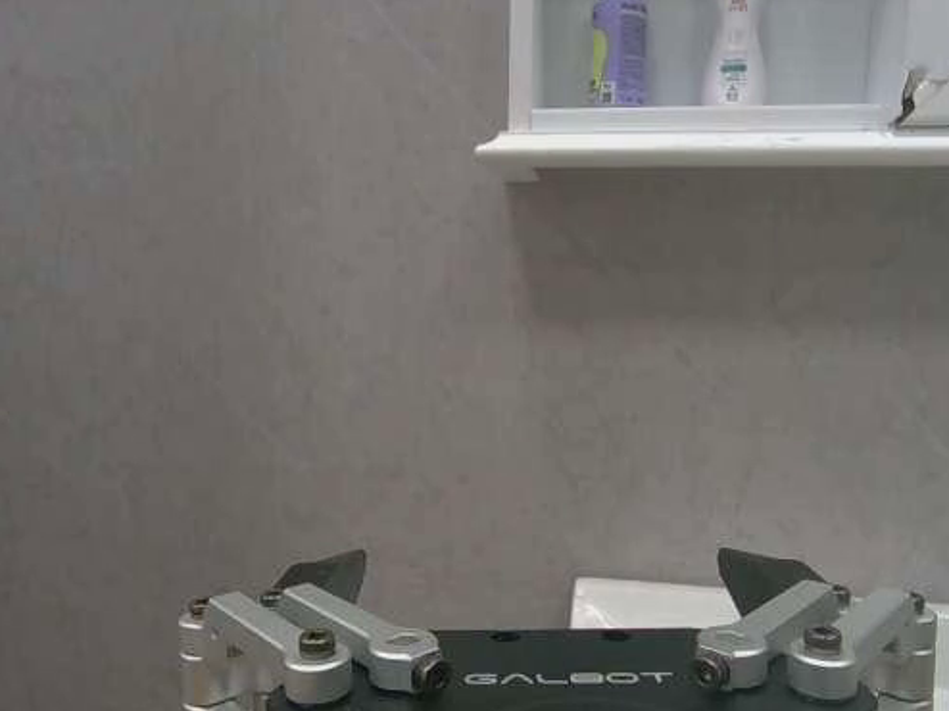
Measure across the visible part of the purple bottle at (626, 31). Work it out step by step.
Actual span ≈ 4.1 cm
Edge pixels: (594, 31), (646, 31)
Apparent span = 646 − 594 = 52 px
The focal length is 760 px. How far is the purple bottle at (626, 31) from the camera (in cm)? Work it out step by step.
Distance = focal length × actual span ÷ apparent span = 760 × 4.1 ÷ 52 = 59.9 cm
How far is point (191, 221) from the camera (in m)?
0.746
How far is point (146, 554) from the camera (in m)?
0.812
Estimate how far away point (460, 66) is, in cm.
68.0
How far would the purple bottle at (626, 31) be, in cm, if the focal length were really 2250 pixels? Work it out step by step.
Distance = focal length × actual span ÷ apparent span = 2250 × 4.1 ÷ 52 = 177.4 cm
